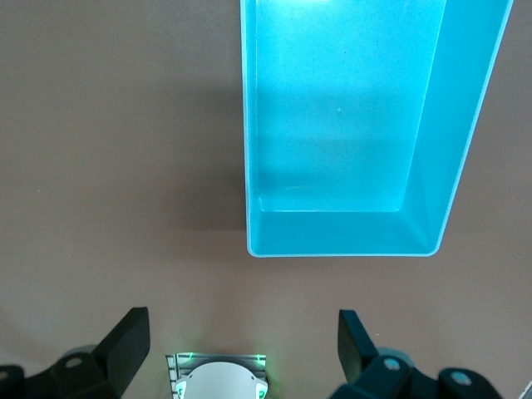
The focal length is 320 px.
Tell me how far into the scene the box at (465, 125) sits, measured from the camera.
13.3 inches

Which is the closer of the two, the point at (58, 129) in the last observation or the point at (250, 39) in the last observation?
The point at (250, 39) in the last observation

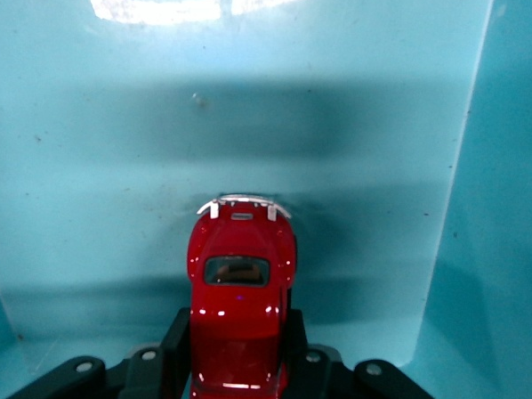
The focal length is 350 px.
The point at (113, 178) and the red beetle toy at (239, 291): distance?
2.9 inches

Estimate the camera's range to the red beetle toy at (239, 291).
4.9 inches

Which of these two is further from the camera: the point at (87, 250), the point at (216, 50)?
The point at (87, 250)

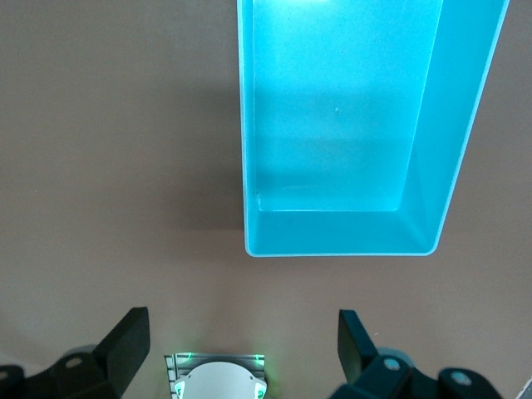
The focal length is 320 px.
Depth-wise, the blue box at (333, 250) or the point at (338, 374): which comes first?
The blue box at (333, 250)

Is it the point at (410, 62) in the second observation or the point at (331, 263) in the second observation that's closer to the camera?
The point at (410, 62) in the second observation

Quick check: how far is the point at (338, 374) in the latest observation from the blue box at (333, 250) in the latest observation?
15.5 inches

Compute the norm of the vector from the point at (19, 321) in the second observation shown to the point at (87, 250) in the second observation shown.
2.4 inches

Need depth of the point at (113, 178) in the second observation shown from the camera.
5.8 inches

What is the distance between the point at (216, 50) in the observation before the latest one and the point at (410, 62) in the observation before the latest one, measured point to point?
3.0 inches

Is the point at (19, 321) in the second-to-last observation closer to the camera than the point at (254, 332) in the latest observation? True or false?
True

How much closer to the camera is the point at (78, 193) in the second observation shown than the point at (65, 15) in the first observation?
8.5 inches

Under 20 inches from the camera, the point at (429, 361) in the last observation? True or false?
False

